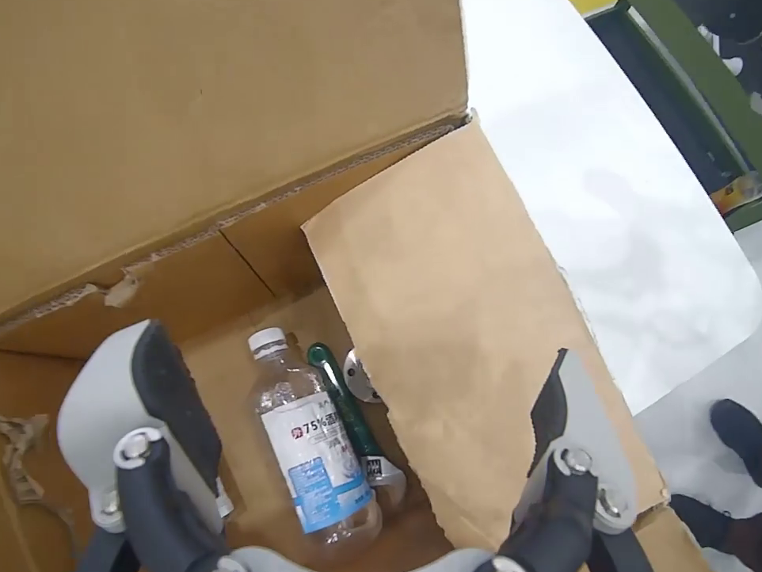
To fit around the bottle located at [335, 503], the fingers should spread 5 centimeters.
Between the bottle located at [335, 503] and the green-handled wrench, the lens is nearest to the bottle.
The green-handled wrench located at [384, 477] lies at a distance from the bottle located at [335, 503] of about 6 centimeters.
